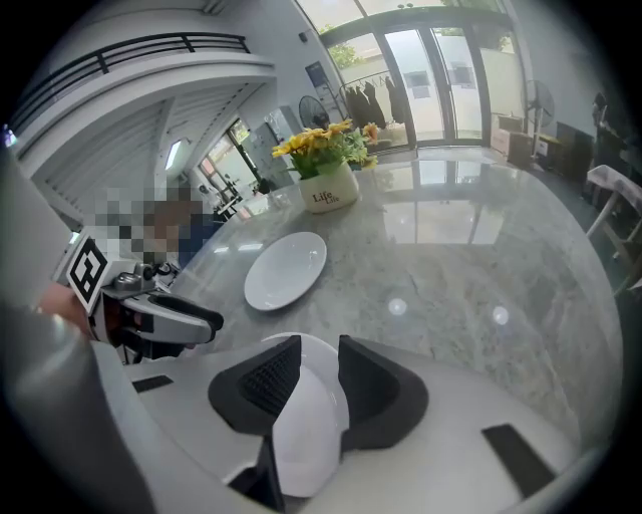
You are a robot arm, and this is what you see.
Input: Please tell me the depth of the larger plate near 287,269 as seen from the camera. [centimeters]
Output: 23.8cm
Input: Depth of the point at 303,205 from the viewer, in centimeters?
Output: 39.2cm
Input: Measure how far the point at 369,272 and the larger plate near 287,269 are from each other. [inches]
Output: 5.1in
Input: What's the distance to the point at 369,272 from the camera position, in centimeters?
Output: 17.3cm
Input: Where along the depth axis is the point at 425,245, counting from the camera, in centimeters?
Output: 16.3cm
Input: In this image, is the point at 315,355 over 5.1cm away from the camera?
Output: Yes
